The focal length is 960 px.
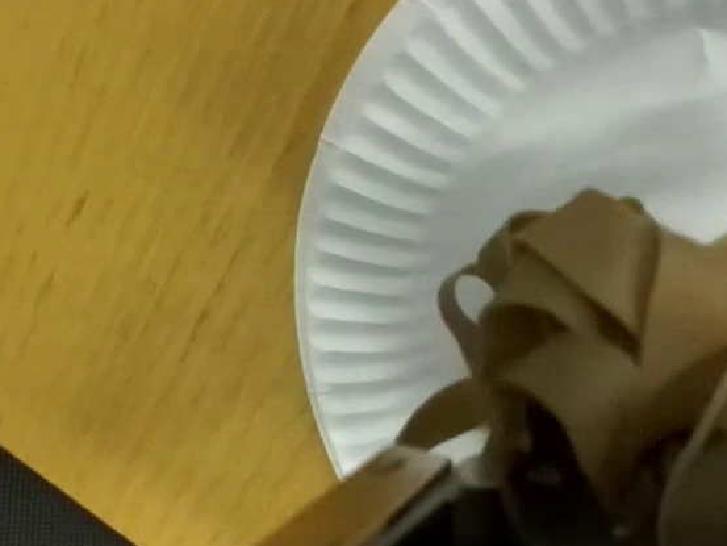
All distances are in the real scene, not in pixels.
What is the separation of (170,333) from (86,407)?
0.164 ft

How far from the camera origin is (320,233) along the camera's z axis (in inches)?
9.47

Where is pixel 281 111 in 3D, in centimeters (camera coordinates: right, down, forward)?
(-1.9, -4.0, 24.5)

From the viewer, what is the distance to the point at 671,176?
20.3cm

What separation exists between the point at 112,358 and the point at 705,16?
0.20 meters

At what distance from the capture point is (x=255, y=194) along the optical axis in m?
0.26

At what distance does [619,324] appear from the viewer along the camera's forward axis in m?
0.13

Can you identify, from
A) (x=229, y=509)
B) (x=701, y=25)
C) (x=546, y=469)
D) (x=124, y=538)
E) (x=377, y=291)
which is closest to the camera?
(x=546, y=469)

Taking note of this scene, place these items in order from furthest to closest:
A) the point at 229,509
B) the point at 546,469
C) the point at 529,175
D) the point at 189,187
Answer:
the point at 229,509, the point at 189,187, the point at 529,175, the point at 546,469

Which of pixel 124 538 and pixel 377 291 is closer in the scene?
pixel 377 291

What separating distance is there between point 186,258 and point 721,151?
0.488ft

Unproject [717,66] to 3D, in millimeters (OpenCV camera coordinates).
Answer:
(71, -41, 190)

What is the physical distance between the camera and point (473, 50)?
20.8 cm

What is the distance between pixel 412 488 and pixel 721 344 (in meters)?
0.05

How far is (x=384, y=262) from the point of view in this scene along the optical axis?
0.24 m

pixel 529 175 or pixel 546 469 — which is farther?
pixel 529 175

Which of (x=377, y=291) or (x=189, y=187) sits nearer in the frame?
(x=377, y=291)

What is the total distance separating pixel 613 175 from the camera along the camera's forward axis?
0.21 m

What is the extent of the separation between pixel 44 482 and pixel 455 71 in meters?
0.23

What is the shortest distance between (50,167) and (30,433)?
3.96 inches

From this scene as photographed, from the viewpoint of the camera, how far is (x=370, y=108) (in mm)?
222

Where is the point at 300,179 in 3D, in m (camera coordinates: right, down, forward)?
(-0.015, -0.023, 0.250)

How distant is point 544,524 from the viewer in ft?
0.36
